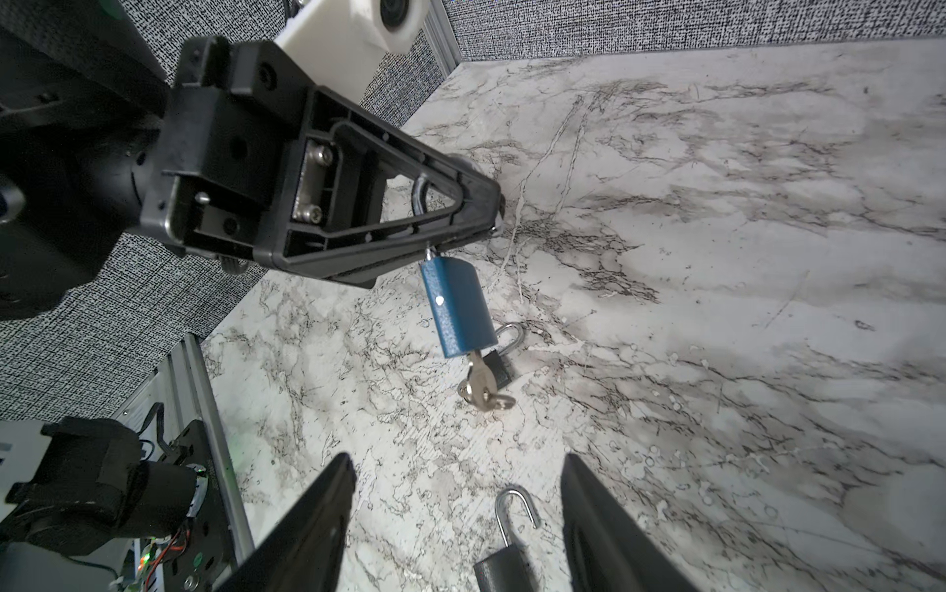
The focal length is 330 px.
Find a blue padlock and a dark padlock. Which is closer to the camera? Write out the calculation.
Blue padlock: at (455, 292), depth: about 12.1 cm
Dark padlock: at (500, 572), depth: about 21.3 cm
Comparison: 12.1 < 21.3
Answer: blue padlock
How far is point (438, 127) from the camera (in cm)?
59.0
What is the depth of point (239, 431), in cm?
40.4
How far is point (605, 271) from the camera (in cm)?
30.5
